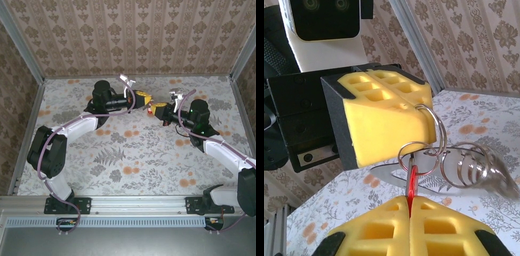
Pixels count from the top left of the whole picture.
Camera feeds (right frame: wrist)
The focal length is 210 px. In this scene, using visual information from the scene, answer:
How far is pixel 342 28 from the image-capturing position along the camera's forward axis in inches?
5.39

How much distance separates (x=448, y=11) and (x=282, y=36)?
56.1cm

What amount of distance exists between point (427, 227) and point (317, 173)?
76.0 centimetres

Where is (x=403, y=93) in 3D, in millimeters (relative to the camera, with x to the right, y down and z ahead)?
(6, -17, 104)

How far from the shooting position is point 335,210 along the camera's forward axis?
57.1 cm

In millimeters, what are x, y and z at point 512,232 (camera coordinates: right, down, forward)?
(180, 157, 297)

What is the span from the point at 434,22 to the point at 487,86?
0.280 meters

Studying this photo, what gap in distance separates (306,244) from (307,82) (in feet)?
1.730

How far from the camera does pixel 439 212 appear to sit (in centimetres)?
7.4

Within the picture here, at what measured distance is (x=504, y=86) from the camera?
2.005ft

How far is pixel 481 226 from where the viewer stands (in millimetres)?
64

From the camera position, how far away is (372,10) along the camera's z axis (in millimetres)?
150

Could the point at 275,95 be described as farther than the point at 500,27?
No

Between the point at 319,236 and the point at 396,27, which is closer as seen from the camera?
the point at 319,236

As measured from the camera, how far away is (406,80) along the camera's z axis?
12.1 cm

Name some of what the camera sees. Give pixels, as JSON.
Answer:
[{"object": "larger wire ring", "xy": [433, 125]}, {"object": "small wire ring", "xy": [418, 155]}]

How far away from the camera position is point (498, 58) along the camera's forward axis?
0.564 metres

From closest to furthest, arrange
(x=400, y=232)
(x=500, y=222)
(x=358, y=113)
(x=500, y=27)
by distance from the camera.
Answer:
(x=400, y=232) < (x=358, y=113) < (x=500, y=222) < (x=500, y=27)
